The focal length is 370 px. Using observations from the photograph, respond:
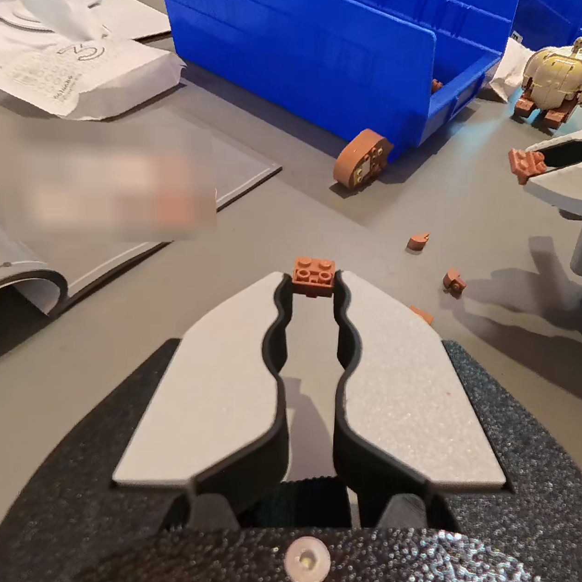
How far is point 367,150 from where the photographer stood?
27.7 centimetres

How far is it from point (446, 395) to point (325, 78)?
0.312 metres

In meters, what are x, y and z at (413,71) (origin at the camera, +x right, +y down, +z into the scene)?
(0.089, -0.155, 0.266)

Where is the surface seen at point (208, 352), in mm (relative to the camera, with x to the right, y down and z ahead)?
(-19, 15, 90)

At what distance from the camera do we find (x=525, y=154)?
0.181 meters

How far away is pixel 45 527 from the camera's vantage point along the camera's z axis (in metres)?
0.057

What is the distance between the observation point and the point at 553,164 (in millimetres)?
186

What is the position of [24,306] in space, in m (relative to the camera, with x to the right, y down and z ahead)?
(-0.139, 0.009, 0.207)

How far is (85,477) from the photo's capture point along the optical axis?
6.4 centimetres

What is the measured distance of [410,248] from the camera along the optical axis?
0.869 feet

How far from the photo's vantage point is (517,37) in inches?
28.25

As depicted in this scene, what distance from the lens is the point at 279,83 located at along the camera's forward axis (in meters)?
0.350

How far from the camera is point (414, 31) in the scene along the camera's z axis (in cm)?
24.8
